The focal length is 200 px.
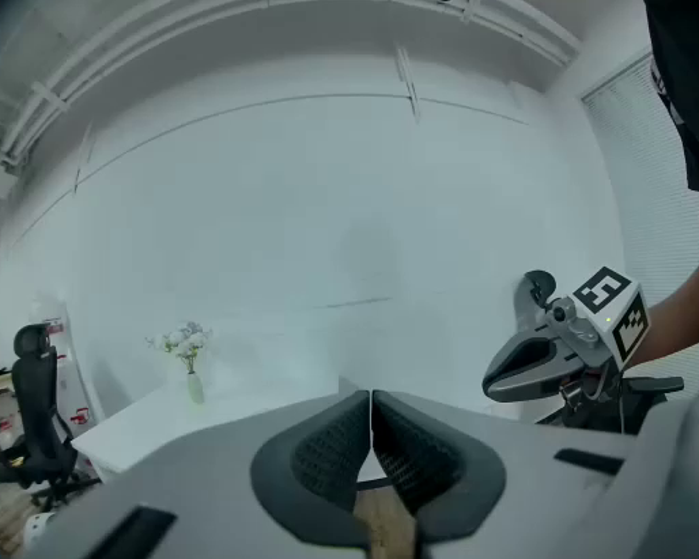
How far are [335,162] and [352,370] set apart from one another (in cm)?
104.2

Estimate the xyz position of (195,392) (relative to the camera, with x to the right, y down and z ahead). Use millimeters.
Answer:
(-650, 450, 686)

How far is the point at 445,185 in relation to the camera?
99.9 cm

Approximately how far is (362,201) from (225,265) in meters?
0.74

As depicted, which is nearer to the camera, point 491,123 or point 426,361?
point 426,361

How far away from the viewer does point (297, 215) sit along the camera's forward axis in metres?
0.97

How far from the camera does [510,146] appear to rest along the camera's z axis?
1.04 metres

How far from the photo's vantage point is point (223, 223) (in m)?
0.96

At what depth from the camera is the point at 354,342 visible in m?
0.93

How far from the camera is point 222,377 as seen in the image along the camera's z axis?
0.90 metres

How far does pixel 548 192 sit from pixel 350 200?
1.42 meters

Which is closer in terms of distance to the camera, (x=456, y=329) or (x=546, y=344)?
(x=546, y=344)

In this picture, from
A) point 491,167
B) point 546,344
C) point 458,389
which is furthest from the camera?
point 491,167

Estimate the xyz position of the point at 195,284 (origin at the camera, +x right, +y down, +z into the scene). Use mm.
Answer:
(-787, 19, 937)

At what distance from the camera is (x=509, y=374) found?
0.536 ft

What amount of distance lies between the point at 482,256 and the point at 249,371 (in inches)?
52.79

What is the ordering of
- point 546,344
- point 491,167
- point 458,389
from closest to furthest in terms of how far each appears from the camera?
point 546,344 → point 458,389 → point 491,167

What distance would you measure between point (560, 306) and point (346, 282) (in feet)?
2.72

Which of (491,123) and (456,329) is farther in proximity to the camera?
(491,123)

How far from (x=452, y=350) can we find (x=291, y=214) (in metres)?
1.05

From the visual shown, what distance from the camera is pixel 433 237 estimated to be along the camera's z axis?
0.98 m

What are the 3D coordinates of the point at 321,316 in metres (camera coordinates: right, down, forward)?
(-0.130, 0.168, 0.935)

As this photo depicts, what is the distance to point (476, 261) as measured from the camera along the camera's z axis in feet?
3.20
